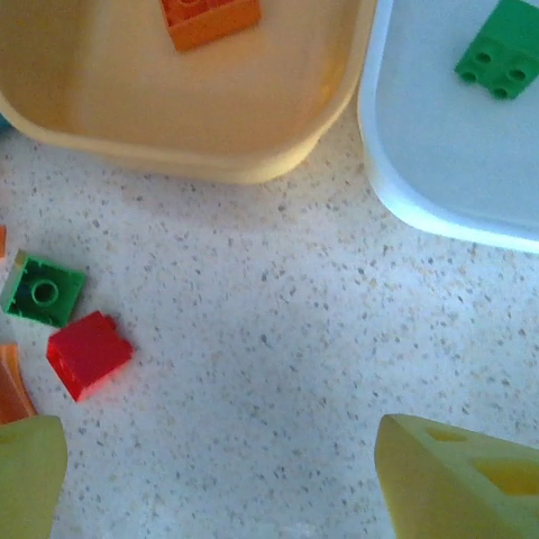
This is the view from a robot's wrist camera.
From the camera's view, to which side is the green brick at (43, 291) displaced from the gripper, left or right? left
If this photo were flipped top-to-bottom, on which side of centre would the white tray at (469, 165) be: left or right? right
